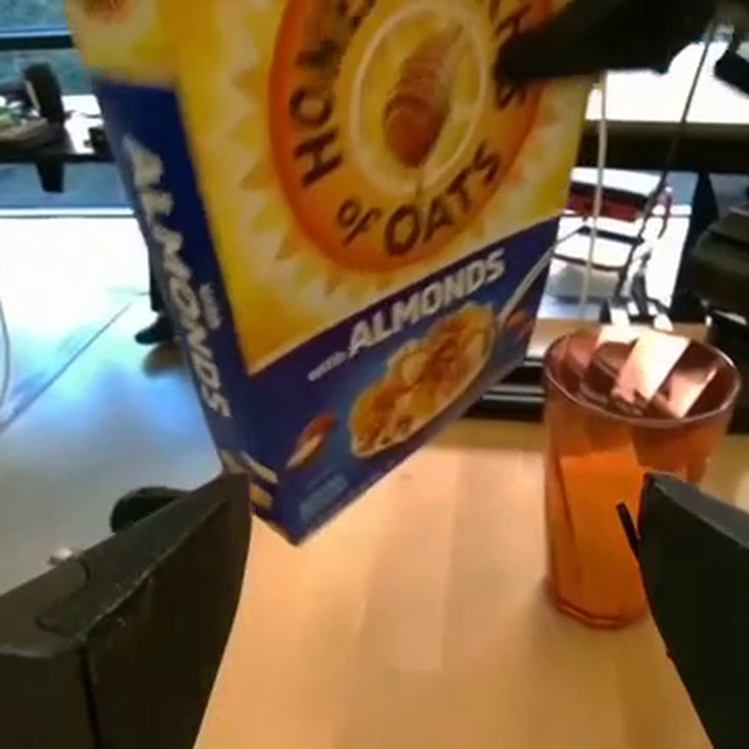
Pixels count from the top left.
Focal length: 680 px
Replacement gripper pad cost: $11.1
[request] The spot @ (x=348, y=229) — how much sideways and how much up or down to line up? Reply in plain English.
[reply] In the wrist camera view, aligning the jaws with the spot @ (x=348, y=229) takes a move of 2 cm to the left and 2 cm up.
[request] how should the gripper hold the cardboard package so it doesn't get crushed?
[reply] Gently, with light grip force
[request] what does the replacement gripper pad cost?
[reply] The replacement gripper pad costs $11.1.
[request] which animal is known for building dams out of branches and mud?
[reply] The beaver
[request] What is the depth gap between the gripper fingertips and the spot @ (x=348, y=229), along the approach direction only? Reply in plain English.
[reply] The gripper's remaining advance to be level with the spot @ (x=348, y=229) is 16 cm.
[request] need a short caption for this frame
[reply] Cereal box held above a wooden table
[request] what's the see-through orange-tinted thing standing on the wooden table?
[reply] It's a translucent tumbler-style cup.
